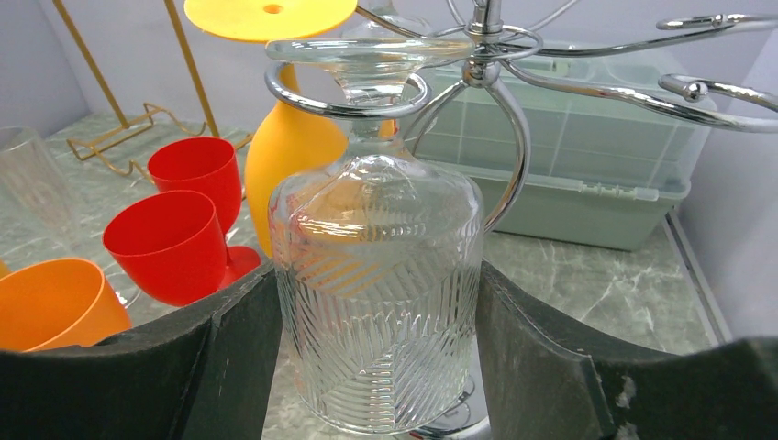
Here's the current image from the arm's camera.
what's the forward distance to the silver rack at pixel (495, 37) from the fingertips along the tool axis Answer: 10.9 centimetres
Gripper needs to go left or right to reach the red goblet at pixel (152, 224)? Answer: Left
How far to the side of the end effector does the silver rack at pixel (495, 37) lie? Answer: 5.4 centimetres to the right
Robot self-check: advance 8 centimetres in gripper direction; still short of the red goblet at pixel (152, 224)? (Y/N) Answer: Y
